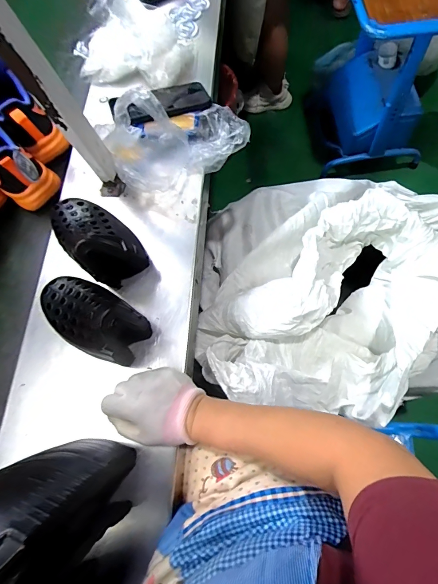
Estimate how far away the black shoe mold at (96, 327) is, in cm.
42.8
